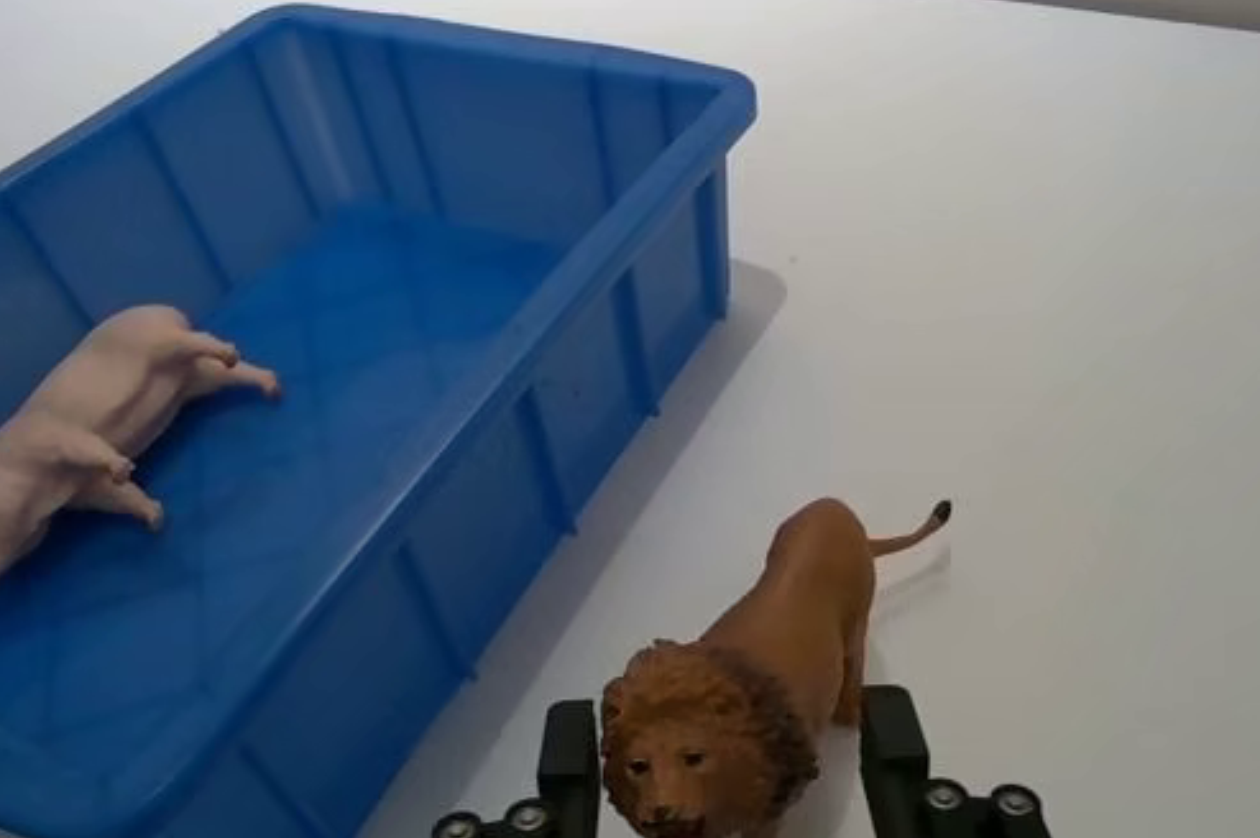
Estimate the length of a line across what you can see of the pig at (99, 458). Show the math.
True size ≈ 4.8 cm
Endpoints: (40, 383), (154, 527)
Apparent size = √((154 - 40)² + (527 - 383)²) = 184 px
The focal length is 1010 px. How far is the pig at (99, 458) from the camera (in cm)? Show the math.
Distance from the camera = focal length · true size / apparent size = 1010 · 4.8 / 184 = 26.3 cm
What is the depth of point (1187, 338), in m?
0.300
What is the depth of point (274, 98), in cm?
33.0
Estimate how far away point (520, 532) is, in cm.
23.9
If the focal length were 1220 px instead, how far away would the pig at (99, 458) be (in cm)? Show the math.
Distance from the camera = focal length · true size / apparent size = 1220 · 4.8 / 184 = 31.8 cm
